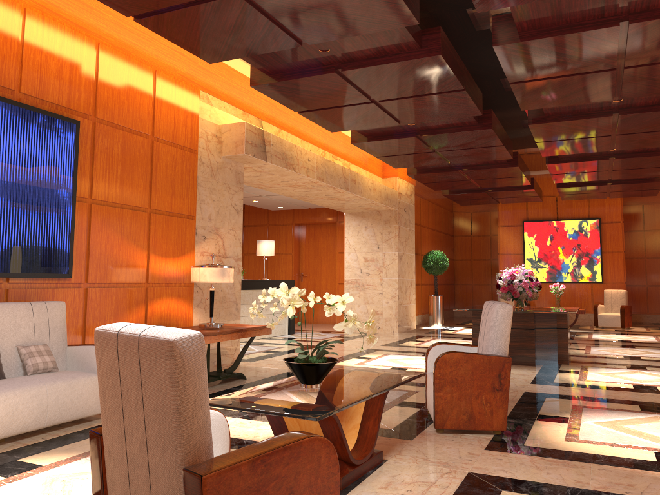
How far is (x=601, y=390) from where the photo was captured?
19.7 feet

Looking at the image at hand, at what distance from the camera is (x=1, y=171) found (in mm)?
4584

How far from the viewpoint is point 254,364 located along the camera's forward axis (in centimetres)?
770

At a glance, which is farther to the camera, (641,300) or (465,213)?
(465,213)

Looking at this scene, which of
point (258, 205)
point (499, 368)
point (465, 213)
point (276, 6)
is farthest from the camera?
point (465, 213)

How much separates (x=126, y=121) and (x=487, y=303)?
157 inches

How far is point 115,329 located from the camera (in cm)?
193

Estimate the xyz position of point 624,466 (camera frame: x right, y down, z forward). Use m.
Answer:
(1.80, 1.48, 3.49)

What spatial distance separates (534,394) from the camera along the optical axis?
5.77 metres

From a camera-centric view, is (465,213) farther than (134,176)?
Yes

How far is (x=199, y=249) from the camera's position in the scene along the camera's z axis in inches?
275

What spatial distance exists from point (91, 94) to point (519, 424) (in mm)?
4840

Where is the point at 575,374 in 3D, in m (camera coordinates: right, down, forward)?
(3.01, 1.84, 7.01)

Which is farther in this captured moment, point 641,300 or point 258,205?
point 641,300

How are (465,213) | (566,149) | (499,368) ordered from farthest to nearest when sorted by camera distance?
(465,213) → (566,149) → (499,368)

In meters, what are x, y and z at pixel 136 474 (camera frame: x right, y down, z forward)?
(-0.63, 0.81, 1.86)

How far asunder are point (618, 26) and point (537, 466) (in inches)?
143

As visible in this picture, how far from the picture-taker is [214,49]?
537 centimetres

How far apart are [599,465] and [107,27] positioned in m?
5.67

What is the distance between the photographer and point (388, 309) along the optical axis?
12.7m

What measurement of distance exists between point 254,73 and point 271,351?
15.2 ft

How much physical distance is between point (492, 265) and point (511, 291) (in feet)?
34.8

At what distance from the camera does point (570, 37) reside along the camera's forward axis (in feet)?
16.6
